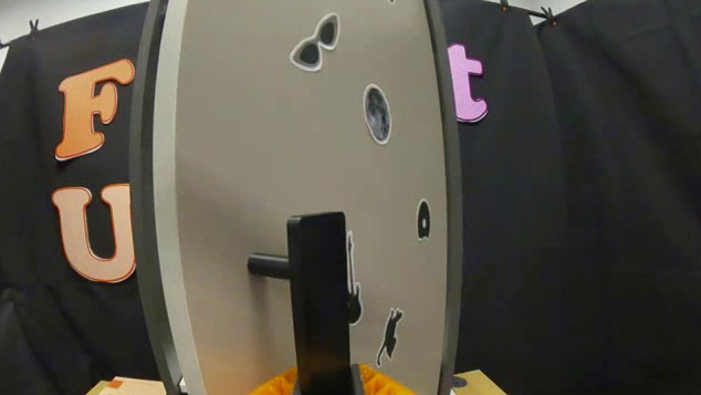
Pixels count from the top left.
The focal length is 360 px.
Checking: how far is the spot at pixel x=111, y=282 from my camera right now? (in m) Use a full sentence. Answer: The estimated depth of the spot at pixel x=111, y=282 from the camera is 0.755 m.
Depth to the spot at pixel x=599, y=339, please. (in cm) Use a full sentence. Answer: The spot at pixel x=599, y=339 lies at roughly 88.1 cm from the camera.
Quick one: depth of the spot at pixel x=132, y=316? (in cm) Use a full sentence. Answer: The spot at pixel x=132, y=316 lies at roughly 75.6 cm from the camera.
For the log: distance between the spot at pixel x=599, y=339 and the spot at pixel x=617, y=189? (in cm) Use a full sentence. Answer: The spot at pixel x=617, y=189 lies at a distance from the spot at pixel x=599, y=339 of about 54.6 cm.
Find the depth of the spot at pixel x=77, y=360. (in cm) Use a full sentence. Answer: From where the picture was taken, the spot at pixel x=77, y=360 is about 71.2 cm away.
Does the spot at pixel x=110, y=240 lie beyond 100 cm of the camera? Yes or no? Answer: no
